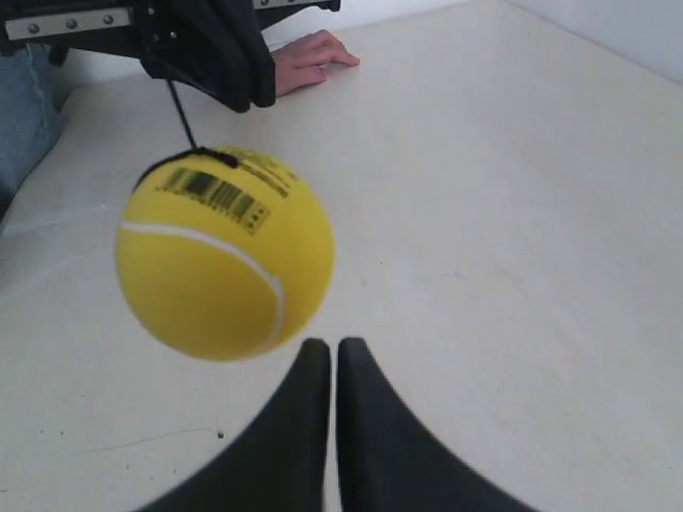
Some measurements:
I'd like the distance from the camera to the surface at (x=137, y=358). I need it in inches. Somewhere near 13.3 inches.
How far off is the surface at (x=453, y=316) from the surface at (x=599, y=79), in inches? Best guess: 15.5 inches.
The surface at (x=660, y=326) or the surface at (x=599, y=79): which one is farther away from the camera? It would be the surface at (x=599, y=79).
